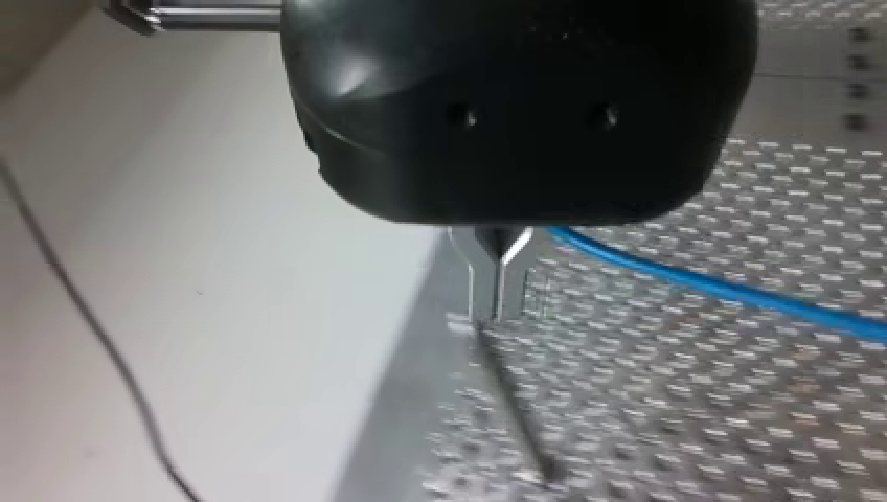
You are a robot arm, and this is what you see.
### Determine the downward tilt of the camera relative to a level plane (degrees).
50

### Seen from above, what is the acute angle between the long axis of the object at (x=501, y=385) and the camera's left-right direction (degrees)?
70

